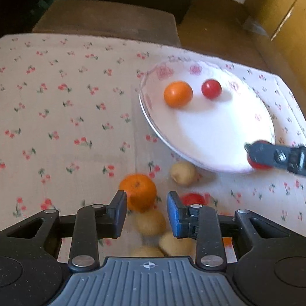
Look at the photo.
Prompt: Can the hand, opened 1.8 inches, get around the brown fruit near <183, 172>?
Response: Yes.

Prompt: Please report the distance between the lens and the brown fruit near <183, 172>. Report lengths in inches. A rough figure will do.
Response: 8

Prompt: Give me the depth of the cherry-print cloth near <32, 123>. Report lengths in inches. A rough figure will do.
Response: 9

